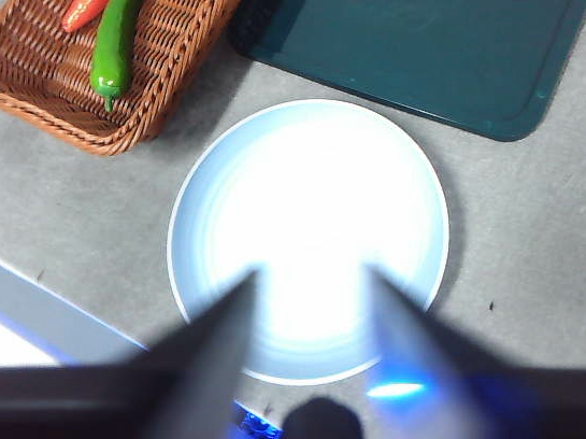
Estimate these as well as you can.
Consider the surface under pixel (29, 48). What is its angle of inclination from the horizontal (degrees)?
61°

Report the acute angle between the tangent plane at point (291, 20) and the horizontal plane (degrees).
2°

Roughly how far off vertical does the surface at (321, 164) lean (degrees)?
89°

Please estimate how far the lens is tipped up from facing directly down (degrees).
21°

